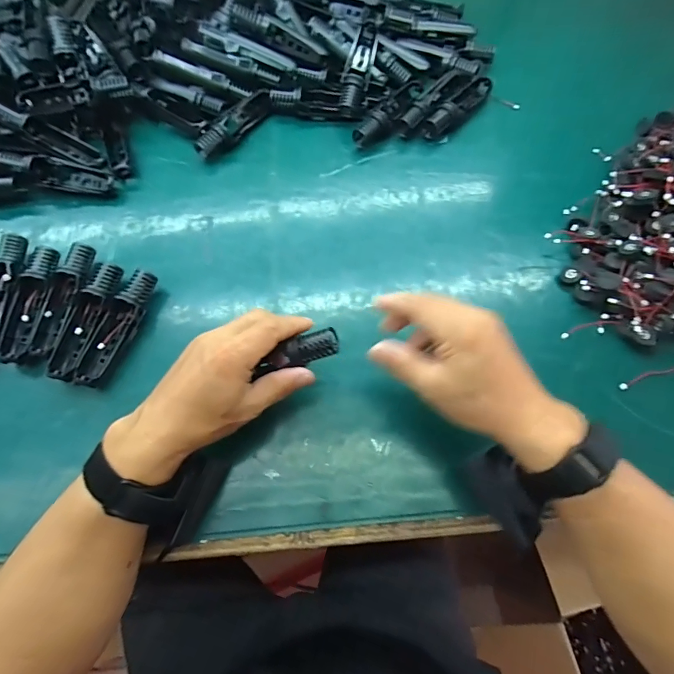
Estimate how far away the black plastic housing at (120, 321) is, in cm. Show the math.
Opposite edges: (148, 272), (88, 386)
Real span ≈ 12.6 cm
Span in the image = √((148 - 88)² + (386 - 272)²) = 129 px
Focal length ≈ 410 px
Depth = focal length × real span / span in the image = 410 × 12.6 / 129 = 40.0 cm
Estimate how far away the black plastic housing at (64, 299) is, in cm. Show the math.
Opposite edges: (86, 245), (29, 357)
Real span ≈ 12.5 cm
Span in the image = √((86 - 29)² + (357 - 245)²) = 126 px
Depth = focal length × real span / span in the image = 410 × 12.5 / 126 = 40.7 cm
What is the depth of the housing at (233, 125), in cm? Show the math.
Opposite edges: (199, 154), (269, 92)
Real span ≈ 11.6 cm
Span in the image = √((269 - 199)² + (154 - 92)²) = 94 px
Depth = focal length × real span / span in the image = 410 × 11.6 / 94 = 50.6 cm
